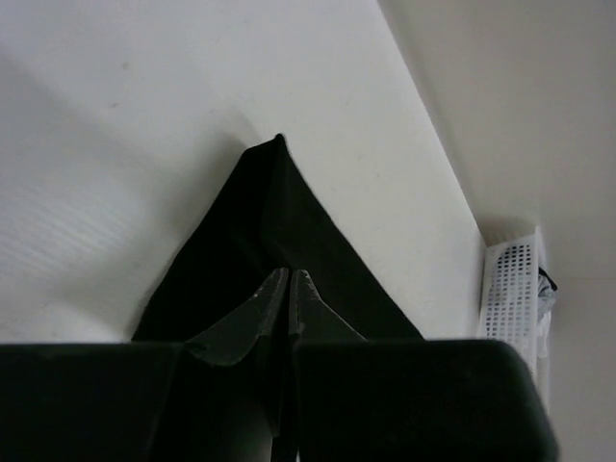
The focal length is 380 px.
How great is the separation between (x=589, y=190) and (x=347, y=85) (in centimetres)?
51.1

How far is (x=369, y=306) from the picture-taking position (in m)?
0.41

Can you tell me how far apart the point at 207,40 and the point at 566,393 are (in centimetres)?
93.6

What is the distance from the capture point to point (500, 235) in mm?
822

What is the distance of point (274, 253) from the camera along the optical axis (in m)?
0.29

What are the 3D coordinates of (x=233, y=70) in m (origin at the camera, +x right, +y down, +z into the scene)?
(-0.049, -0.119, 0.269)

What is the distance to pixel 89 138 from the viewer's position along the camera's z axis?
0.619 ft

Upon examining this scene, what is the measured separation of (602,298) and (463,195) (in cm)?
43.6

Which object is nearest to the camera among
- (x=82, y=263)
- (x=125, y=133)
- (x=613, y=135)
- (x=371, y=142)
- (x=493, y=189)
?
(x=82, y=263)

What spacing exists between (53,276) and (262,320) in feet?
0.44

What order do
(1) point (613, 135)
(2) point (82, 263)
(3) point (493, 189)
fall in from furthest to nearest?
(3) point (493, 189) > (1) point (613, 135) > (2) point (82, 263)

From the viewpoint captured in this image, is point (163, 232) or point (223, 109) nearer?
point (163, 232)

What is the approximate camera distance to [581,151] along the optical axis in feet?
1.89

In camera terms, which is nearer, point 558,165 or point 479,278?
point 558,165

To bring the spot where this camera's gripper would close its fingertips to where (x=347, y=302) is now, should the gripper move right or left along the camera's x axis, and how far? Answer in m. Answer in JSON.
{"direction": "right", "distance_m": 0.052}

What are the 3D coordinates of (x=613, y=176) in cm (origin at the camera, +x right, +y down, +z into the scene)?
(50.1, -9.6, 59.4)

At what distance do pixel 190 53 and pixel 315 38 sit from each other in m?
0.16

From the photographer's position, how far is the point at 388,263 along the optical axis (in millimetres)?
445

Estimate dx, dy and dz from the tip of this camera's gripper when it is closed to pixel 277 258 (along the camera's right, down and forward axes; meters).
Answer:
(-0.013, 0.000, 0.140)

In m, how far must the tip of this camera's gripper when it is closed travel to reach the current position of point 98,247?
0.11

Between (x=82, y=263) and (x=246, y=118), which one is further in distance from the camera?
(x=246, y=118)

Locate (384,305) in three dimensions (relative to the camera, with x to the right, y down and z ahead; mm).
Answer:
(96, 79, 430)

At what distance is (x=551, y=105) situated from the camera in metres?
0.53

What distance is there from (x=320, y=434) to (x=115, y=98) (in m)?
0.22

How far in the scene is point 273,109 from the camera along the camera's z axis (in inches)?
11.86

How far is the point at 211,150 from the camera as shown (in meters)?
0.25

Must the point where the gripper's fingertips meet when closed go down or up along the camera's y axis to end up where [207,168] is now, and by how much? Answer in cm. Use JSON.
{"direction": "up", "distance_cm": 6.1}
